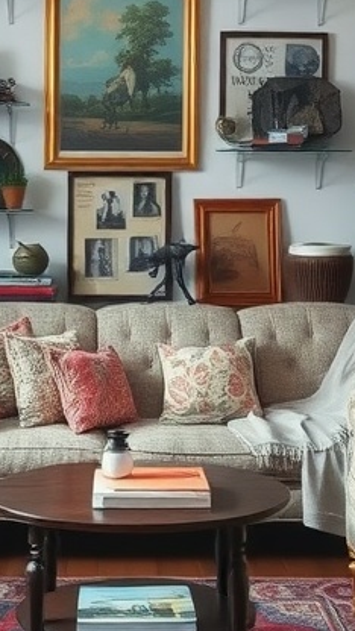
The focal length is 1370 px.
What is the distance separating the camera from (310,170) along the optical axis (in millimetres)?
5665

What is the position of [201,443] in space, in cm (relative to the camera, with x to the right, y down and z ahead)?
(8, 44, 474)

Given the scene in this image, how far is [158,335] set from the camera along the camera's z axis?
533cm

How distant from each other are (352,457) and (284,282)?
150 centimetres

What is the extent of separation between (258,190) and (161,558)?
162 cm

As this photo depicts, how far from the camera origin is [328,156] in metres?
5.65

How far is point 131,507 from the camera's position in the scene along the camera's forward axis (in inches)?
144

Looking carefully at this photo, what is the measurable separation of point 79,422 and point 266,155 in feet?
4.88

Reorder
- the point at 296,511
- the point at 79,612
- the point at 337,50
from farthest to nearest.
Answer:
the point at 337,50
the point at 296,511
the point at 79,612

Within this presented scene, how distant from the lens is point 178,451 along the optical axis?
15.4ft

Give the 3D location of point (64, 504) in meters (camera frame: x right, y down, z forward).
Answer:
(-0.30, 0.51, 3.70)

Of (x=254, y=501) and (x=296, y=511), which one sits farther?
(x=296, y=511)

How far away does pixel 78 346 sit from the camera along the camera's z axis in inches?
206

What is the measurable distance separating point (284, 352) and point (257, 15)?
4.59ft

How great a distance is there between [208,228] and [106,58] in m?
0.82

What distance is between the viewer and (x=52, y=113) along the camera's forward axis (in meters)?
5.57

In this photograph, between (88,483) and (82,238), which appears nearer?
(88,483)

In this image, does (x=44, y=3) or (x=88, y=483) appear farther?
(x=44, y=3)

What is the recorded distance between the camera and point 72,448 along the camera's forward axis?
4.74 metres

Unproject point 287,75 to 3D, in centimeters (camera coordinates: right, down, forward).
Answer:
(45, -99, 561)

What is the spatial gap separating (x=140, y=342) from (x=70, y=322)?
285 millimetres

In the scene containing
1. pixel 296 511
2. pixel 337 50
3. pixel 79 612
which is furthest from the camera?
pixel 337 50

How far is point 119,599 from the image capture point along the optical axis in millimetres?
3736
